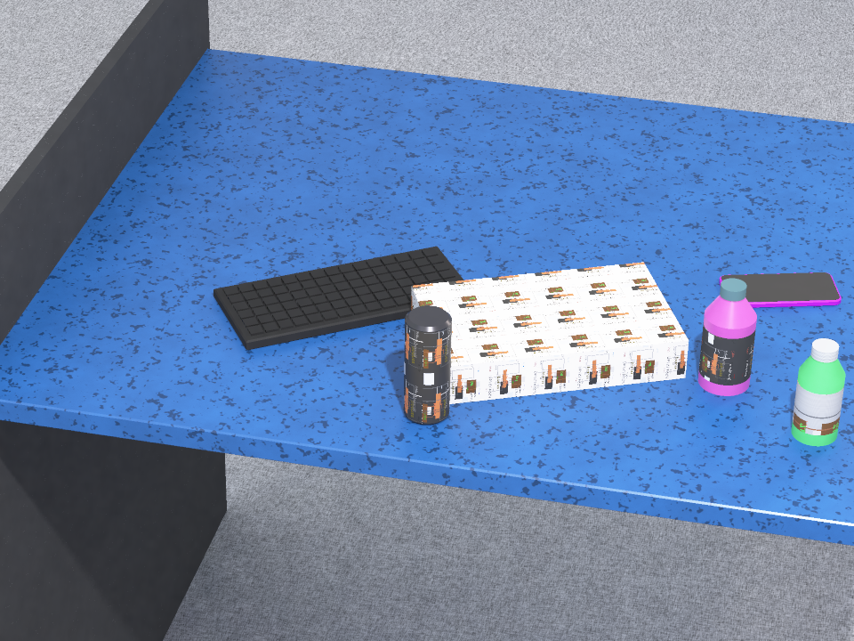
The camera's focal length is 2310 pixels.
Input: Give the depth of point (x=762, y=208) relative to the camera. (in centimetres)
Output: Around 309 cm.
Input: Tell me the distance from the camera to the phone at (x=789, y=289). (in centimetres)
Output: Around 290 cm.
Input: For this image, is the box at (x=557, y=331) less than 640 cm away from the camera? Answer yes or no.
Output: Yes.
